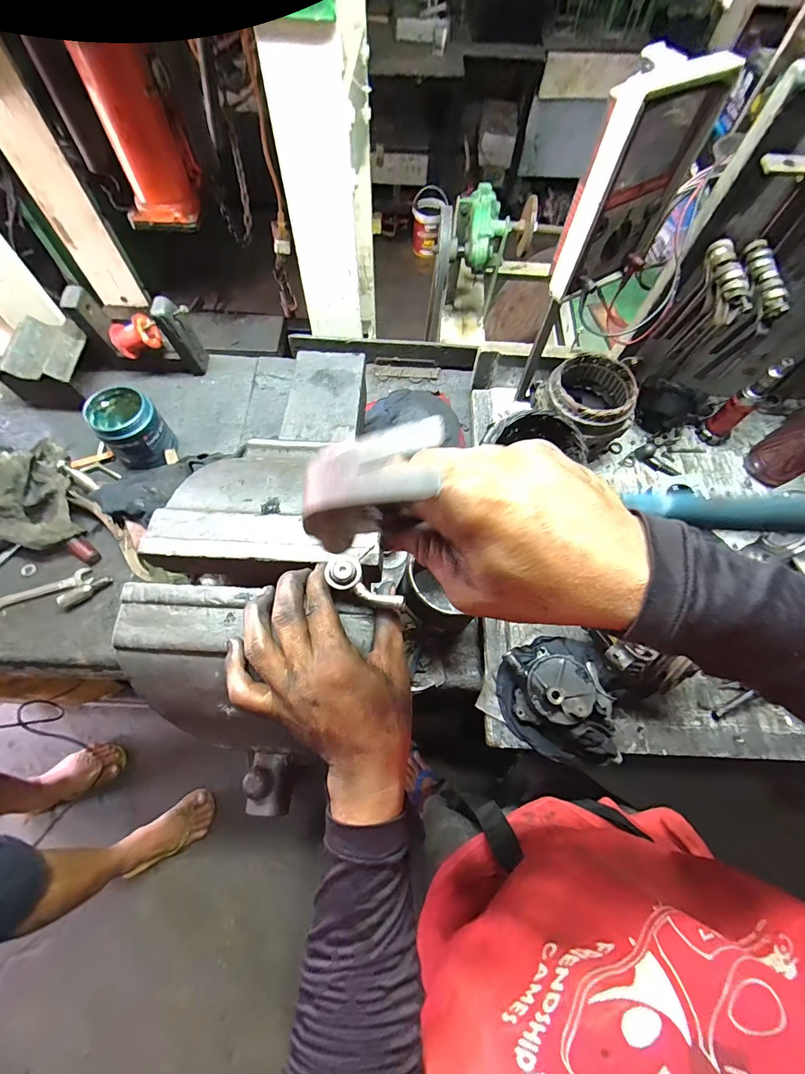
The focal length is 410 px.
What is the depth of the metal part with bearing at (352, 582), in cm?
30.4
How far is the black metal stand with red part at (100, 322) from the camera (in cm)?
69.3
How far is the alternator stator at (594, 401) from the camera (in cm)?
60.5
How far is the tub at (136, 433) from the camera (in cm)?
64.0
